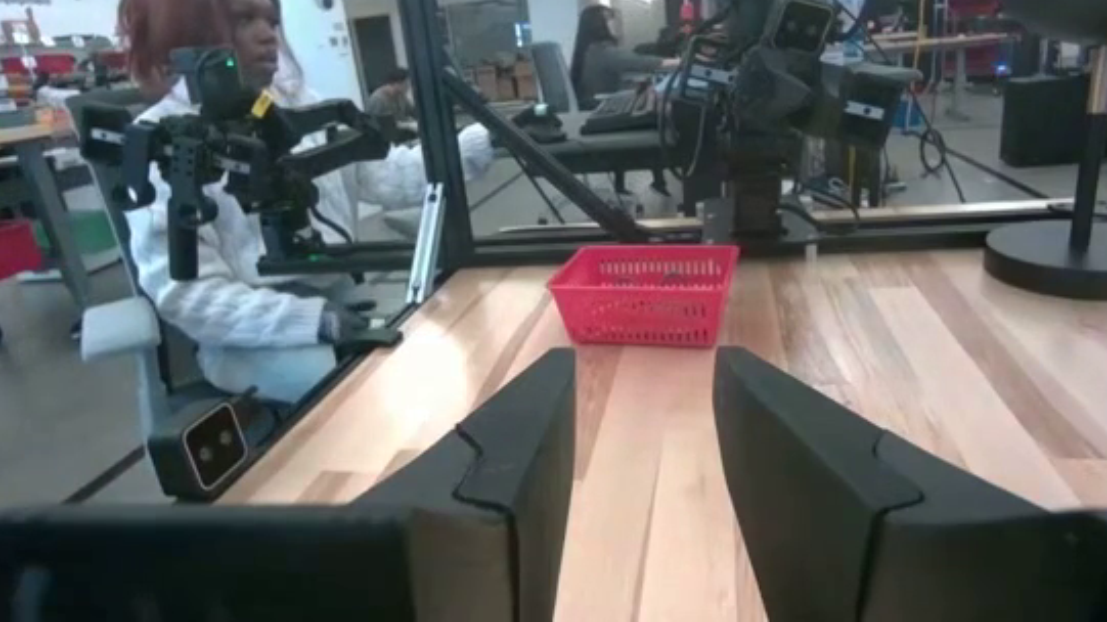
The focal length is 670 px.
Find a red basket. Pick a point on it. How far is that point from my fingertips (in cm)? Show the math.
Where the fingertips would meet: pixel (649, 371), depth ≈ 10.9 cm
Red basket: pixel (637, 293), depth ≈ 53.9 cm
Ahead = object depth − fingertip depth = 53.9 − 10.9 = 43.0 cm
Right of the fingertips ≈ 3.2 cm
Down from the fingertips ≈ 1.0 cm
Total distance = √(ahead² + right² + down²) = √(43.0² + 3.2² + 1.0²) = 43.1 cm
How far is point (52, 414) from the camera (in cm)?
235.6
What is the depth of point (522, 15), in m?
4.53
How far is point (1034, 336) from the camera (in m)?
0.51
